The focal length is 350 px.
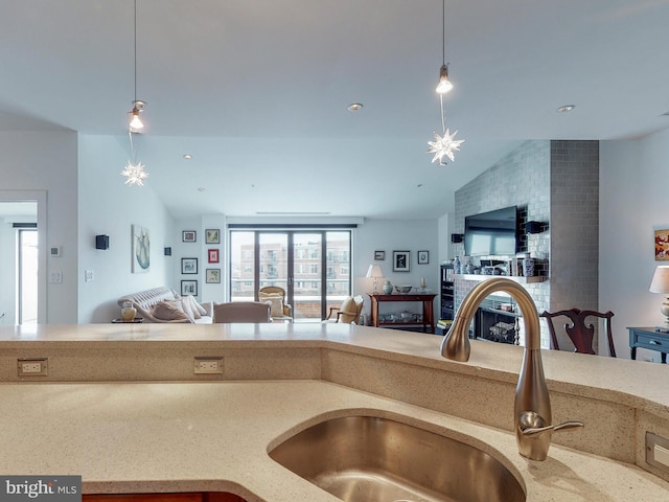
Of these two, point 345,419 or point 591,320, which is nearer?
point 345,419

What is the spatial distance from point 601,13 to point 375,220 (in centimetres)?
572

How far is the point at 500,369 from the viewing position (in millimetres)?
956

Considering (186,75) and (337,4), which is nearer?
(337,4)

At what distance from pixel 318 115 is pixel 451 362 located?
249cm

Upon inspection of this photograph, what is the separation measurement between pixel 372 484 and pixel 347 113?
2.66 meters

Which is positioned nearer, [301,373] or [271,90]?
[301,373]

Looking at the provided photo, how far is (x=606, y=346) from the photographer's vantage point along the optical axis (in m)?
3.94

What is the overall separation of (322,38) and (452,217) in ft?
18.5

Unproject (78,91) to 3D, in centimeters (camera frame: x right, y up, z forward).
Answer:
(-190, 119, 262)

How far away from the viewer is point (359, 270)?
7473mm

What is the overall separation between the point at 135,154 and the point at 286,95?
3.15 m

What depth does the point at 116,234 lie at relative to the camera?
4.39 meters

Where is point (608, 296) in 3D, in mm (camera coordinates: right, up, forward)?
(3068, -508, 3939)

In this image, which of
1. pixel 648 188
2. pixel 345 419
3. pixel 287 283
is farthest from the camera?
pixel 287 283

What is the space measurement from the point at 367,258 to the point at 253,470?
6.80m

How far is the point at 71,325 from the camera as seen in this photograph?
1.62m

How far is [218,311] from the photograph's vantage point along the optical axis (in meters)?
3.39

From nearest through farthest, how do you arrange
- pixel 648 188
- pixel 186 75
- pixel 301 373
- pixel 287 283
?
1. pixel 301 373
2. pixel 186 75
3. pixel 648 188
4. pixel 287 283

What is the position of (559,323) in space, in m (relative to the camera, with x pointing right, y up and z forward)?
(2.57, -0.83, 4.02)

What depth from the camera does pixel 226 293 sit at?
7098 millimetres

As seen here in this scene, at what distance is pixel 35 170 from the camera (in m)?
3.40

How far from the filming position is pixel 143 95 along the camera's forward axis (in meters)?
2.64
